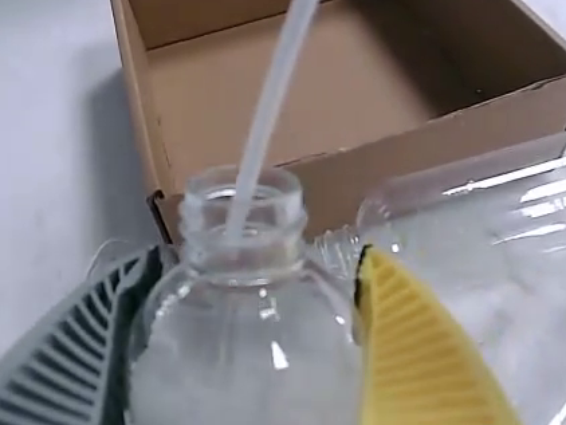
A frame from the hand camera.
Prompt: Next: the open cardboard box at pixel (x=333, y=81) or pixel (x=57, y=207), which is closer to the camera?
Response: pixel (x=57, y=207)

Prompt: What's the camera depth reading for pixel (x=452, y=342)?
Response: 10.2cm

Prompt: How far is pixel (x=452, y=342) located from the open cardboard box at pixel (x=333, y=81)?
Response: 23.2cm

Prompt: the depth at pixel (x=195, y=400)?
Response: 10.3cm

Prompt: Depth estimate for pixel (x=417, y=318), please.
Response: 10.8cm

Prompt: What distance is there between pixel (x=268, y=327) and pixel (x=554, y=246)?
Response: 15.9cm

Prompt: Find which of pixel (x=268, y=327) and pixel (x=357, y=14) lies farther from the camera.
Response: pixel (x=357, y=14)

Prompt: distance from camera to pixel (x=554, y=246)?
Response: 22.9cm

